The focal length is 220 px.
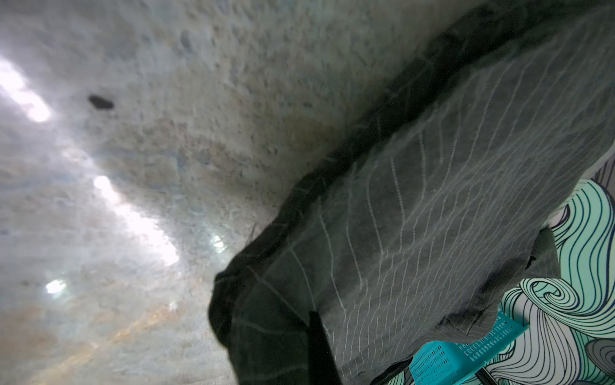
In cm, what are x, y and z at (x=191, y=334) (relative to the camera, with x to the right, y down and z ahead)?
(-6.0, 6.8, 11.6)

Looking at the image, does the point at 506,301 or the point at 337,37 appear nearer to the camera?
the point at 337,37

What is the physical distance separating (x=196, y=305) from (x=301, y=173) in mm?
79

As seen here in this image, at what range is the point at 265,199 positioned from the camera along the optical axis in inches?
3.38

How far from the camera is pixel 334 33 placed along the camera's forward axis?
6.3cm

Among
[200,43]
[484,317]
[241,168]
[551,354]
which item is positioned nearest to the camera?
[200,43]

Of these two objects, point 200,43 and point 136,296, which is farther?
point 136,296

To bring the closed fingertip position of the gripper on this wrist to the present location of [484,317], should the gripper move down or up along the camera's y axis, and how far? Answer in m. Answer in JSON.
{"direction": "down", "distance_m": 0.165}

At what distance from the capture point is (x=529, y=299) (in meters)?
0.55

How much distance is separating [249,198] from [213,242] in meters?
0.02

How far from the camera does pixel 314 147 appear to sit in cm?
8.1

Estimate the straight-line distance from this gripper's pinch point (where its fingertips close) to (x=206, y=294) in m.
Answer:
0.05

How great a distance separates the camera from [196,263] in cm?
8.9

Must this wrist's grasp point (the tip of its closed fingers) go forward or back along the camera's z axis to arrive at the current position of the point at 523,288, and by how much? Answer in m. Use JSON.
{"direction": "forward", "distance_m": 0.461}

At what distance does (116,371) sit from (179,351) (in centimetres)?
2.7

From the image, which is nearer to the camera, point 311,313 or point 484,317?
point 311,313

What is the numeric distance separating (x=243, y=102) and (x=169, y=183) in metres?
0.03

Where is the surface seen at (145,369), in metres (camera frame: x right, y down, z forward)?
(-0.085, 0.087, 0.116)

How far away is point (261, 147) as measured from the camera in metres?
0.07

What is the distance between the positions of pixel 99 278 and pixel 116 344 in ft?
0.14

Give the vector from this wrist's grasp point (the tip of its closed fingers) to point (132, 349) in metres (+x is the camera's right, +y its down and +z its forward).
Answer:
(-0.081, 0.017, 0.008)

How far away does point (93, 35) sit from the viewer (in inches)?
1.73

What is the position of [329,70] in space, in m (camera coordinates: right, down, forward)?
(0.008, -0.038, 0.068)

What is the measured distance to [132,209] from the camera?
0.07 m

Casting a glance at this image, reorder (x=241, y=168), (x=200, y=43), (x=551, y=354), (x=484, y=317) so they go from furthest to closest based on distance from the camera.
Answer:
(x=551, y=354)
(x=484, y=317)
(x=241, y=168)
(x=200, y=43)

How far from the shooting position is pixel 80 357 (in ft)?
0.30
